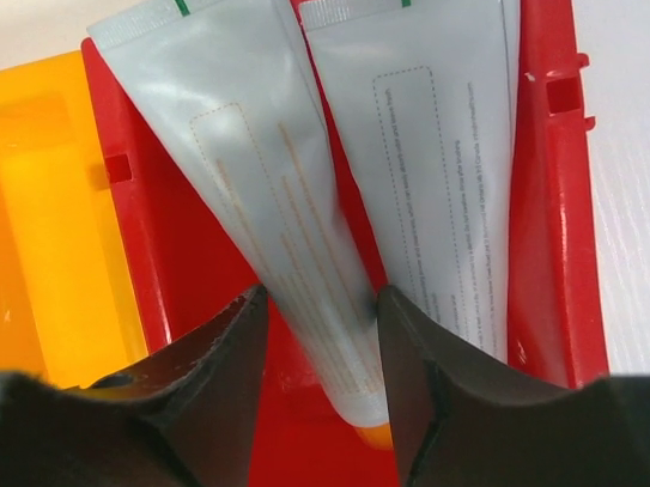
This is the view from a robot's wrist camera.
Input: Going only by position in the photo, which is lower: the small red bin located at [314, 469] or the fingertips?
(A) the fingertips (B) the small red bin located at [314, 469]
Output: B
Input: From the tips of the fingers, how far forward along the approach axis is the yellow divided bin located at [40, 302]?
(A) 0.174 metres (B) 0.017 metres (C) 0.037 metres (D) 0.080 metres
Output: C
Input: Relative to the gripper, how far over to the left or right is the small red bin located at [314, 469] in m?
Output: left: 0.004 metres
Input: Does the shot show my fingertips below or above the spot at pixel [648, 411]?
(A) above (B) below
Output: A
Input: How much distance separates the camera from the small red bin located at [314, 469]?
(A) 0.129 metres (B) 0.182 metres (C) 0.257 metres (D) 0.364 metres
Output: B
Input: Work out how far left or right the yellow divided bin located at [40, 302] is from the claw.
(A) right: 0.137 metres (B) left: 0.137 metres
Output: B
